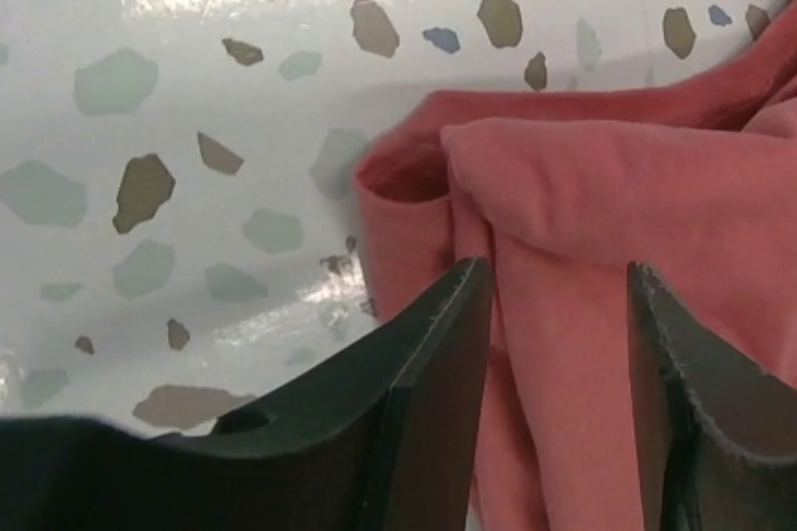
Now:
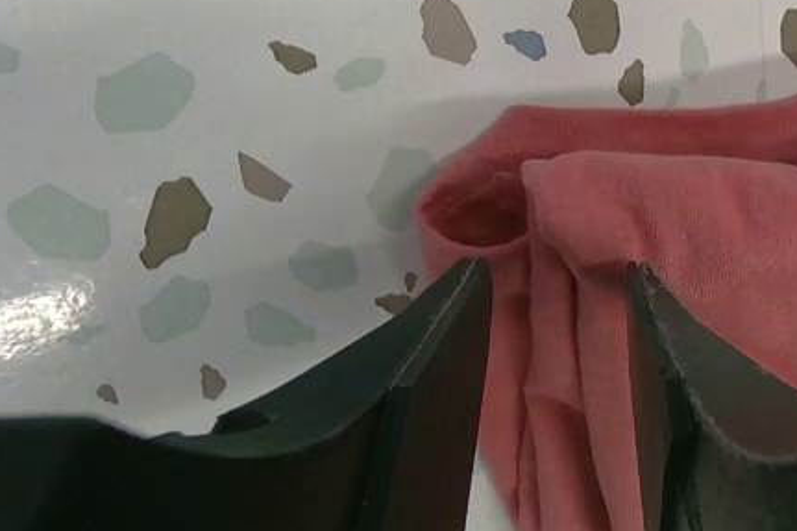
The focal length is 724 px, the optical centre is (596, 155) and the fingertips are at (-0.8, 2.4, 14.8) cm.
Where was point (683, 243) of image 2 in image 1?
[574, 186]
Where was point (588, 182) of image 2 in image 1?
[495, 142]
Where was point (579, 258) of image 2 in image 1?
[493, 207]
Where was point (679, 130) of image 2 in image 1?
[579, 110]
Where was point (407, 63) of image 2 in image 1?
[341, 56]
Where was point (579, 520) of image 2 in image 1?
[508, 451]
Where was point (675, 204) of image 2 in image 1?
[567, 155]
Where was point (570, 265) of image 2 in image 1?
[486, 215]
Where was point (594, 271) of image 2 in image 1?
[507, 218]
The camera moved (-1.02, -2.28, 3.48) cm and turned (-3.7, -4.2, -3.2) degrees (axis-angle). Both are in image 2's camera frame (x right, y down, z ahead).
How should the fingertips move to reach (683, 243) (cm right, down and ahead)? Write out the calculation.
In image 1: (574, 186)
Lens distortion: small
With the camera's turn undone = (574, 186) rotated by (3.7, 4.2, 3.2) degrees = (627, 139)
Parallax in y = 139 - 243 = -104 px
Pixels from centre = 139 - 155 = -16 px
Depth = (focal length * move down - pixels from centre * move ahead) / parallax = (724 * (-2.28) - (-16) * 3.48) / (-104) = (-1650.72 - (-55.68)) / (-104) = -1595.04 / (-104) = 15.3 cm
Right of the camera = (x - centre x) * depth / focal length = (683 - 596) * 15.3 / 724 = 1.8 cm
Down from the camera = (y - centre y) * depth / focal length = (243 - 155) * 15.3 / 724 = 1.9 cm
Offset = (right, down, depth) - fingertips = (1.8, 1.9, 15.3) - (-0.8, 2.4, 14.8) = (2.6, -0.5, 0.5) cm
Is that point where the fingertips would close? maybe
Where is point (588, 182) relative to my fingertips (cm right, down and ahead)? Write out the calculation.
In image 1: (495, 142)
Lens distortion: small
With the camera's turn undone = (495, 142) rotated by (3.7, 4.2, 3.2) degrees = (551, 91)
Parallax in y = 91 - 182 = -91 px
Pixels from centre = 91 - 155 = -64 px
Depth = (focal length * move down - pixels from centre * move ahead) / parallax = (724 * (-2.28) - (-64) * 3.48) / (-91) = (-1650.72 - (-222.72)) / (-91) = -1428 / (-91) = 15.7 cm
Right of the camera = (x - centre x) * depth / focal length = (588 - 596) * 15.7 / 724 = -0.2 cm
Down from the camera = (y - centre y) * depth / focal length = (182 - 155) * 15.7 / 724 = 0.6 cm
Offset = (right, down, depth) - fingertips = (-0.2, 0.6, 15.7) - (-0.8, 2.4, 14.8) = (0.6, -1.8, 0.9) cm
Is that point where the fingertips would close? no
